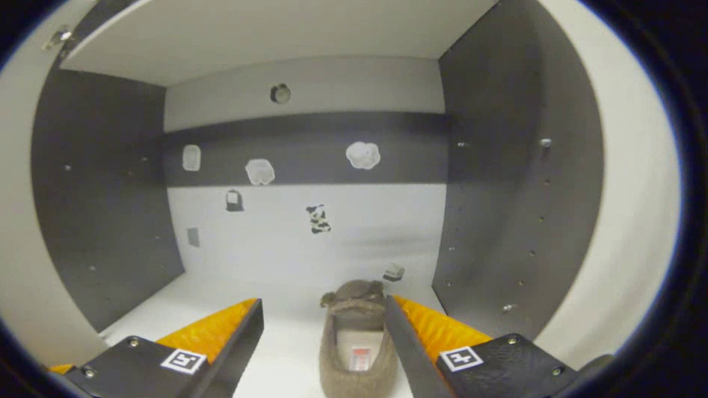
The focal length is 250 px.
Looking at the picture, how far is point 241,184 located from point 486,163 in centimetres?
36.1

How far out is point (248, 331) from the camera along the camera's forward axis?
10.1cm

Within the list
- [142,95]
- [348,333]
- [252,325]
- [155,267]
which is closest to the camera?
[252,325]

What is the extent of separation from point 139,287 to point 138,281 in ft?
0.046

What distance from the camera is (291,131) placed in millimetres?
351

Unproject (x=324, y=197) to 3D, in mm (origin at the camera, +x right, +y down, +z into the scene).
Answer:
(-46, -3, 375)

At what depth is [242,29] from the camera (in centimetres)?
19.8

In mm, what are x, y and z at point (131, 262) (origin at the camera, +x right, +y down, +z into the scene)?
(-354, 118, 249)

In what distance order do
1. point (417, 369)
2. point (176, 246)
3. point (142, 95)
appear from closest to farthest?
point (417, 369), point (142, 95), point (176, 246)

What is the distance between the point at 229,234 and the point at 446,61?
48.9 cm

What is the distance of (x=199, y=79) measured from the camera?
12.45 inches

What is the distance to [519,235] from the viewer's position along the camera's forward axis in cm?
17.3

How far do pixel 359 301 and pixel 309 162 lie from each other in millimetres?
240

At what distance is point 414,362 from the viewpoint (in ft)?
0.266

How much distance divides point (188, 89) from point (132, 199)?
0.805 feet

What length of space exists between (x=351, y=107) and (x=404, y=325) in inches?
13.18

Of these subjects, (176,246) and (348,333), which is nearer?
(348,333)

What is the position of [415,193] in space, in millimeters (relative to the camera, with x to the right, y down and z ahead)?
(98, -9, 372)

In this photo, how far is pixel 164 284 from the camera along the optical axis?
1.071 ft

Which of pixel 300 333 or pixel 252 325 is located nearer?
pixel 252 325

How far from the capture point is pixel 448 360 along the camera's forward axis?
65 millimetres

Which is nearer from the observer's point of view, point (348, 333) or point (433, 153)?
point (348, 333)

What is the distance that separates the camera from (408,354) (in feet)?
0.300
